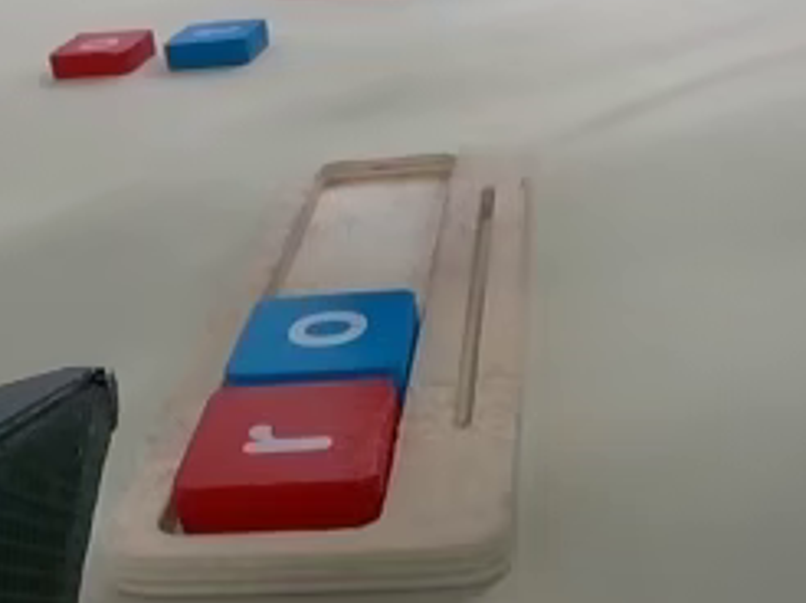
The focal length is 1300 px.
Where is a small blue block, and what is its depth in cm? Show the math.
Position in the image: (362, 332)
Opposite edges: (241, 334), (415, 341)
Span in the image = √((415 − 241)² + (341 − 334)²) = 174 px
Physical span ≈ 3.2 cm
Distance from the camera = focal length × physical span ÷ span in the image = 1300 × 3.2 ÷ 174 = 23.9 cm
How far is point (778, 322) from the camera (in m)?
0.24
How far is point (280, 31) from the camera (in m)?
0.49
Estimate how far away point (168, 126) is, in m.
0.39
